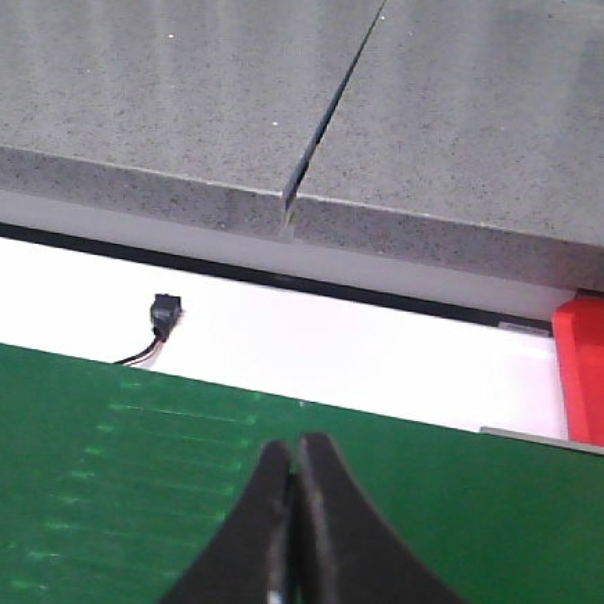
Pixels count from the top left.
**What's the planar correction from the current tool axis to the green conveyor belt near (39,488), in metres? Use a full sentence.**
The sideways and vertical offset from the gripper's axis to the green conveyor belt near (39,488) is 0.124 m to the left and 0.127 m down.

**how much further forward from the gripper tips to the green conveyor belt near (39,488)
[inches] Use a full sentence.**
For the fingertips to be even with the green conveyor belt near (39,488), the arm must advance 7.0 in.

